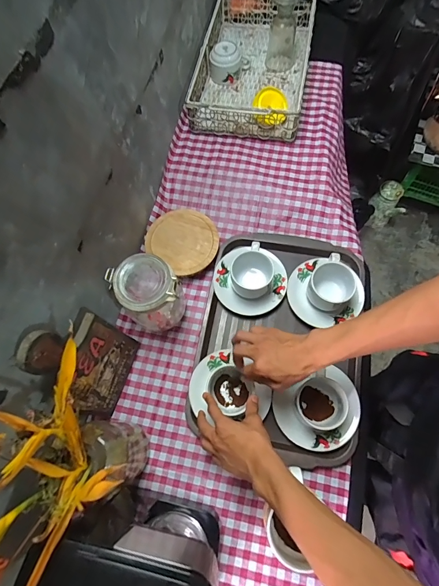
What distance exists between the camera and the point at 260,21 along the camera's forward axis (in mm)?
826

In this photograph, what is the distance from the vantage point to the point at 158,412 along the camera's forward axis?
59.7 centimetres

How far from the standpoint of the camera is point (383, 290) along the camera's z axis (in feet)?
4.456

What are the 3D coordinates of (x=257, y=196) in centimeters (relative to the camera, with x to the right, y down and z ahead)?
(8.3, -21.3, 71.3)

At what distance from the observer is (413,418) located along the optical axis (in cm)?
44.2

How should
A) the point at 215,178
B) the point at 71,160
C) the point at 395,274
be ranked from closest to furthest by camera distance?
the point at 71,160, the point at 215,178, the point at 395,274

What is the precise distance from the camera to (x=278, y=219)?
0.707 metres

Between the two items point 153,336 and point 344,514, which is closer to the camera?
point 344,514

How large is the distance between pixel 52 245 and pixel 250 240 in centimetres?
39.4

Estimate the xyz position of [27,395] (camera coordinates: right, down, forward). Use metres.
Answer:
(-0.249, 0.132, 0.419)

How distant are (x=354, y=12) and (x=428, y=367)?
35.44 inches

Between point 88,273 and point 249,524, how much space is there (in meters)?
0.481

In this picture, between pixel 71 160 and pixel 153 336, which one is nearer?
pixel 71 160

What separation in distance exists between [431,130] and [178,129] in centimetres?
93.4

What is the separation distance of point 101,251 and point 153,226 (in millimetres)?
182

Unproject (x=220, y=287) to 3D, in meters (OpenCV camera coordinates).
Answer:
(0.003, -0.011, 0.654)

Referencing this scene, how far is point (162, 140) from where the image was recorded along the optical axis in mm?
687

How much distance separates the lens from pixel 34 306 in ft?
1.325

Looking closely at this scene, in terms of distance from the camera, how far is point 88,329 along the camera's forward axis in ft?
1.510

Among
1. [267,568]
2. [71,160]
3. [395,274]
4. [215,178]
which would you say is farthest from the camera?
[395,274]

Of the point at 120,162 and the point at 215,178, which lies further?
the point at 215,178

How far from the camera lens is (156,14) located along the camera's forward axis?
54.2 cm

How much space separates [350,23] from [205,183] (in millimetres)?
607
